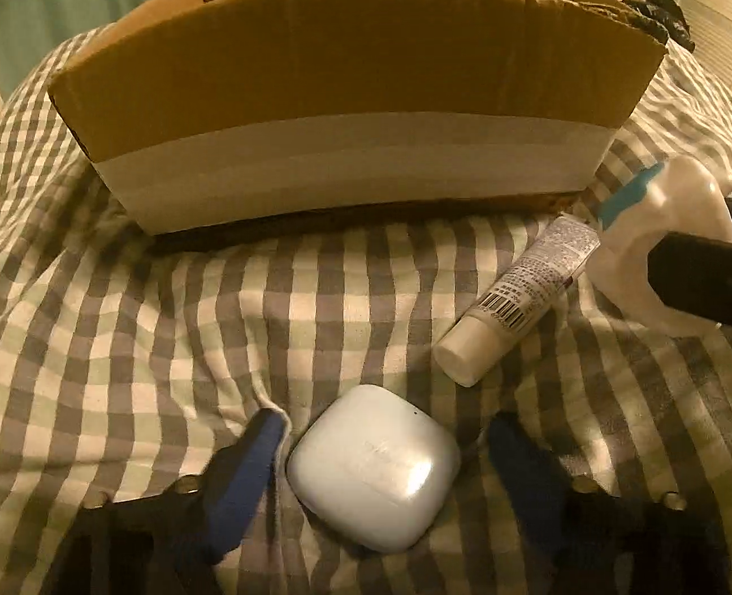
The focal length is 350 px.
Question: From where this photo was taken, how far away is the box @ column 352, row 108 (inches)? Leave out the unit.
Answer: 3.7

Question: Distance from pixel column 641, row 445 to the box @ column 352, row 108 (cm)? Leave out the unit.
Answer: 14.2

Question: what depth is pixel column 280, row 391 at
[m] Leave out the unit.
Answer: 0.110

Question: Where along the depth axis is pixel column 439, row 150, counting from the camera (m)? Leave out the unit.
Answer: 0.111

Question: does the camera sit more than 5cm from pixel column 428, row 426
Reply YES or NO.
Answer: YES

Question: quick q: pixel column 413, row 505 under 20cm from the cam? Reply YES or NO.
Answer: YES

